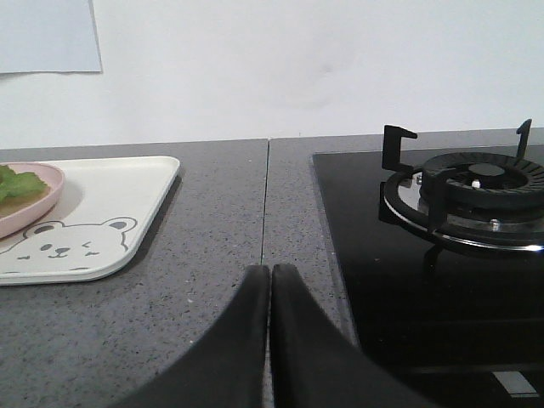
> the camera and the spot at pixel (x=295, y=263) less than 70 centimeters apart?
Yes.
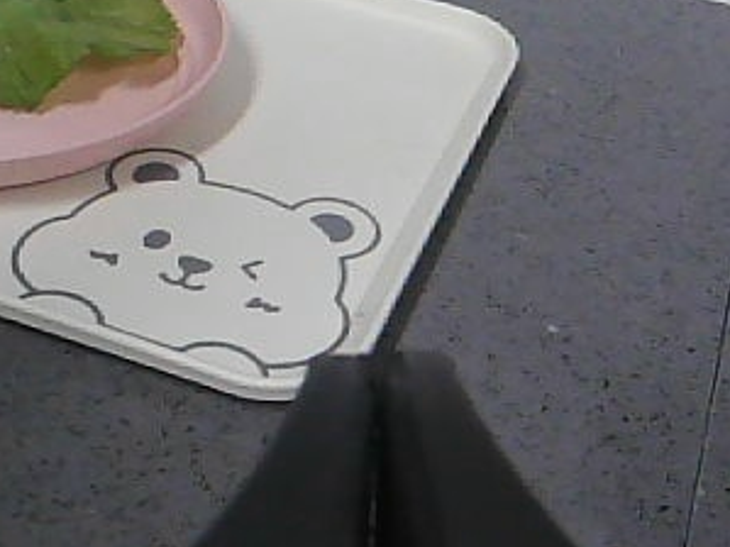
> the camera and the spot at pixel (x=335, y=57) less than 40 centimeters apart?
No.
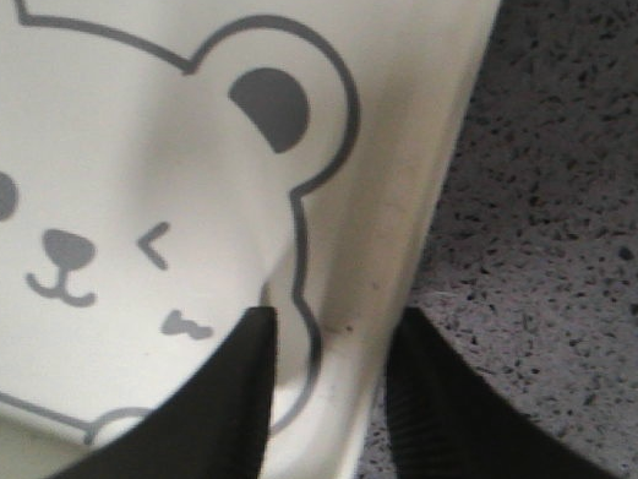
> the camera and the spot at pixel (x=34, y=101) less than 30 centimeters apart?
Yes.
